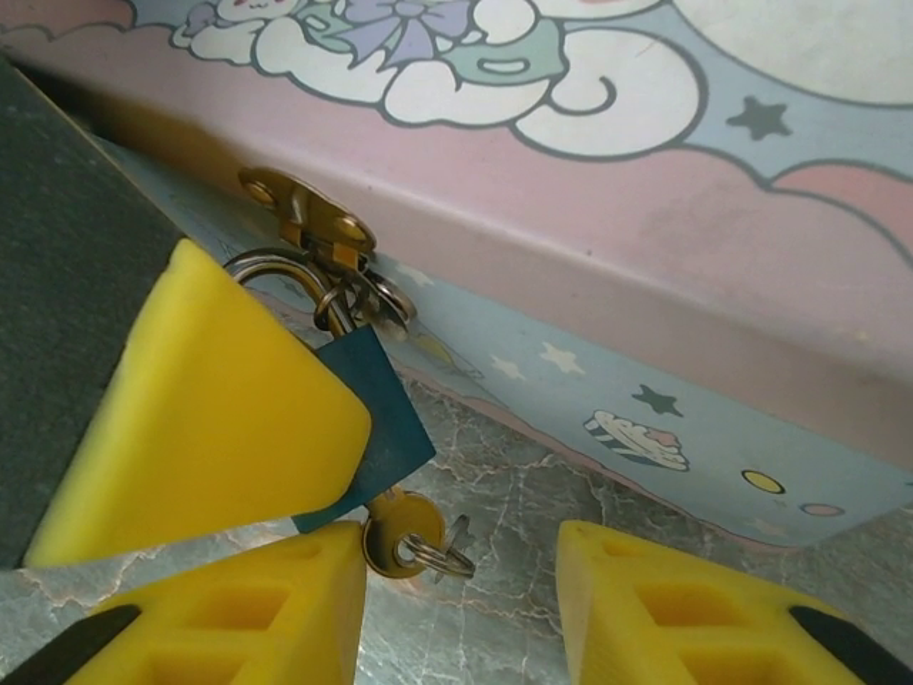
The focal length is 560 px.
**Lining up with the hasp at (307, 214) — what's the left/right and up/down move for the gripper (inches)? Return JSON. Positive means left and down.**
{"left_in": 0.8, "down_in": -2.1}

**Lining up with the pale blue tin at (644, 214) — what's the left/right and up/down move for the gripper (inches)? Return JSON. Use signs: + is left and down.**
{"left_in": -0.7, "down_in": -2.3}

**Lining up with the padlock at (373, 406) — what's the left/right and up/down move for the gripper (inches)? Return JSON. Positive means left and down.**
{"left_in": 0.6, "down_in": -1.0}

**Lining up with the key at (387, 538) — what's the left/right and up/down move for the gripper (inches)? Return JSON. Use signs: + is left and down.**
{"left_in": 0.5, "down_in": -0.1}

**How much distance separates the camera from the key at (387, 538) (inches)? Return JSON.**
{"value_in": 3.6}

